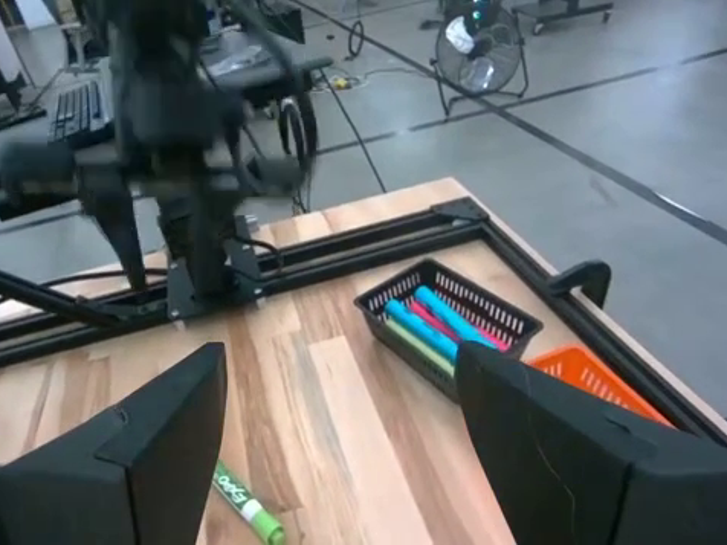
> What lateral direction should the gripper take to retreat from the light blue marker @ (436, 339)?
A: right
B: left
B
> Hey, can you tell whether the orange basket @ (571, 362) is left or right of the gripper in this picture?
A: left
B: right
B
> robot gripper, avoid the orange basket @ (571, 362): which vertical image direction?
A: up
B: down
A
